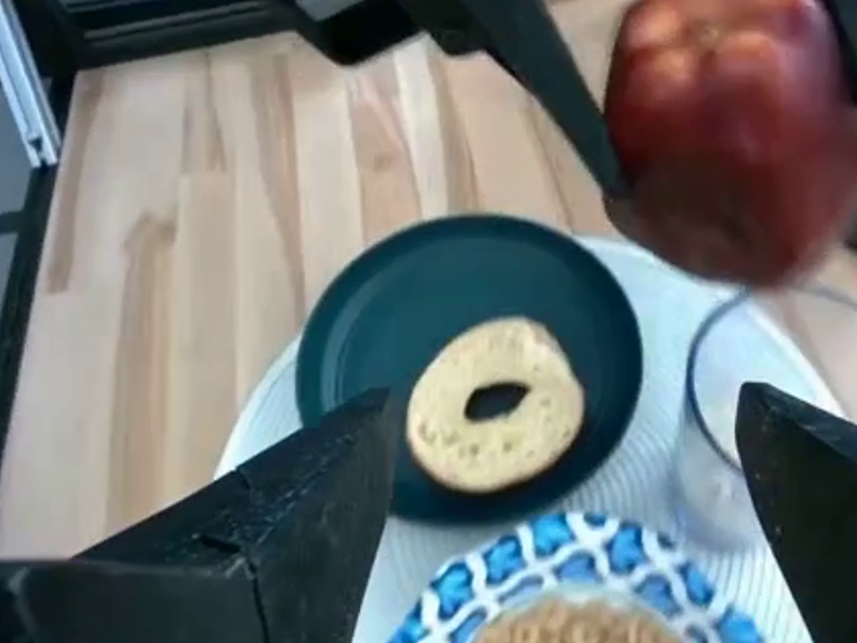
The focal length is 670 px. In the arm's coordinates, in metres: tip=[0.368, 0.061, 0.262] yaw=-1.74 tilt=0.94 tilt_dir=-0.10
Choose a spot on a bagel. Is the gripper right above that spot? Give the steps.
Bagel: at (479, 454)
Spot straight below the gripper: (606, 638)
Gap right in the picture ≈ -0.062 m
Gap up in the picture ≈ 0.087 m
Picture right, in the arm's axes = (cos(yaw), sin(yaw)) = (cos(-1.74), sin(-1.74)) = (-0.168, -0.986)
Picture up, in the arm's axes = (-sin(yaw), cos(yaw)) = (0.986, -0.168)
Move = gap right × picture right + gap up × picture up = -0.062 × (-0.168, -0.986) + 0.087 × (0.986, -0.168) = (0.096, 0.047) m
Target = tip + move = (0.368, 0.061) + (0.096, 0.047) = (0.464, 0.108) m
Distance to move = √(0.096² + 0.047²) = 0.107 m
Lined up (within 0.02 m)? 0.107 ≥ 0.02, so no
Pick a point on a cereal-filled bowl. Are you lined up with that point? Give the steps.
Cereal-filled bowl: at (579, 597)
Spot straight below the gripper: (606, 638)
Gap right in the picture ≈ -0.012 m
Gap up in the picture ≈ 0.019 m
Picture right, in the arm's axes = (cos(yaw), sin(yaw)) = (cos(-1.74), sin(-1.74)) = (-0.168, -0.986)
Picture up, in the arm's axes = (-sin(yaw), cos(yaw)) = (0.986, -0.168)
Move = gap right × picture right + gap up × picture up = -0.012 × (-0.168, -0.986) + 0.019 × (0.986, -0.168) = (0.021, 0.009) m
Target = tip + move = (0.368, 0.061) + (0.021, 0.009) = (0.389, 0.070) m
Distance to move = √(0.021² + 0.009²) = 0.023 m
Lined up (within 0.02 m)? 0.023 ≥ 0.02, so no
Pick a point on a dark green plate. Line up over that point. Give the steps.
Dark green plate: at (471, 269)
Spot straight below the gripper: (606, 638)
Gap right in the picture ≈ -0.072 m
Gap up in the picture ≈ 0.212 m
Picture right, in the arm's axes = (cos(yaw), sin(yaw)) = (cos(-1.74), sin(-1.74)) = (-0.168, -0.986)
Picture up, in the arm's axes = (-sin(yaw), cos(yaw)) = (0.986, -0.168)
Move = gap right × picture right + gap up × picture up = -0.072 × (-0.168, -0.986) + 0.212 × (0.986, -0.168) = (0.221, 0.035) m
Target = tip + move = (0.368, 0.061) + (0.221, 0.035) = (0.589, 0.096) m
Distance to move = √(0.221² + 0.035²) = 0.224 m
Lined up already (within 0.02 m)? 0.224 ≥ 0.02, so no
